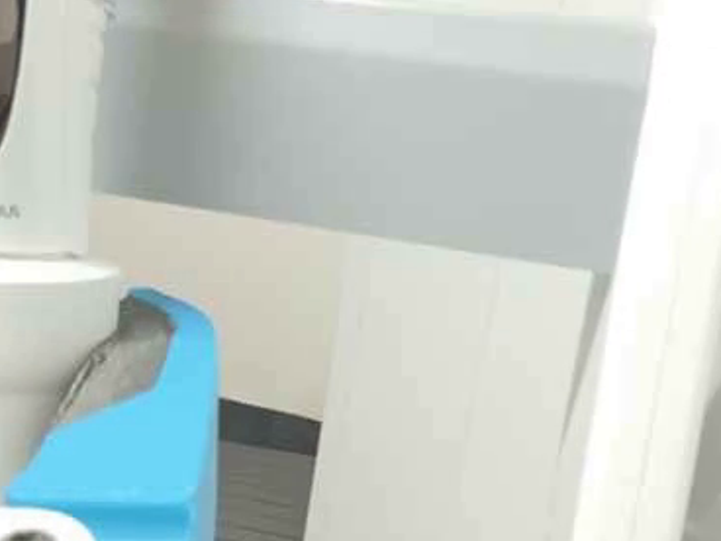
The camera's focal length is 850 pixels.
Query: For the log: distance between the spot at column 506, row 489 and the spot at column 473, row 385?
(A) 8 centimetres (B) 4 centimetres (C) 6 centimetres
Result: (B)
Query: distance from camera to the spot at column 473, row 385?
(A) 82 centimetres (B) 21 centimetres (C) 33 centimetres (D) 52 centimetres
Result: (C)
Query: Which is nearest the camera out of the spot at column 678, row 432 and the spot at column 255, row 328?
(A) the spot at column 678, row 432 (B) the spot at column 255, row 328
Result: (A)
Query: From this vantage point, how far off is the spot at column 251, row 59?
(A) 18 centimetres (B) 12 centimetres (C) 28 centimetres
Result: (A)
